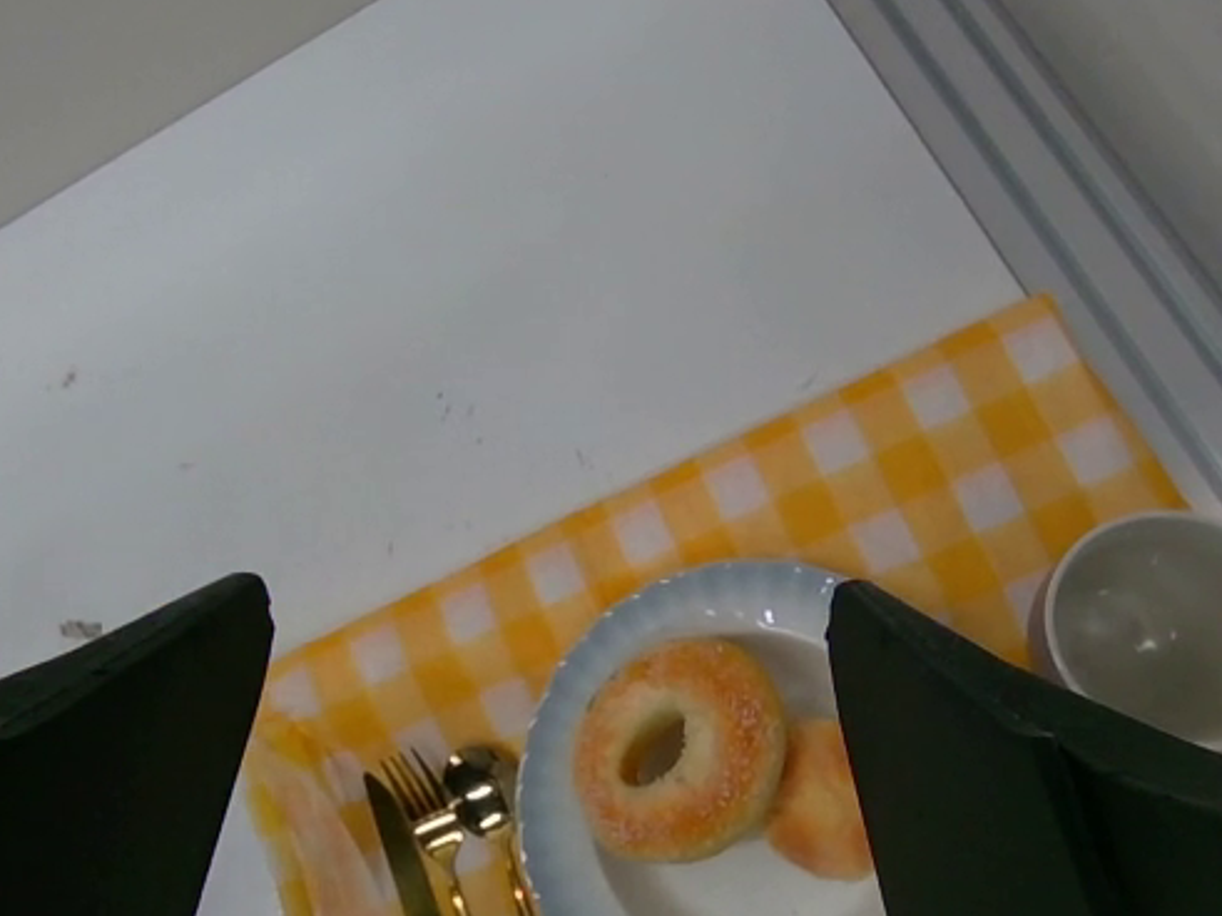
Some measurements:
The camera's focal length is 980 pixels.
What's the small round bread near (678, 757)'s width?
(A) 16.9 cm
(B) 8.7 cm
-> B
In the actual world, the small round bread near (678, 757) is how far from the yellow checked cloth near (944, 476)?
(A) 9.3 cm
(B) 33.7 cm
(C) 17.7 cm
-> C
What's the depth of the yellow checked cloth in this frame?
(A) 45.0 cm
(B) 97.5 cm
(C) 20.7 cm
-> A
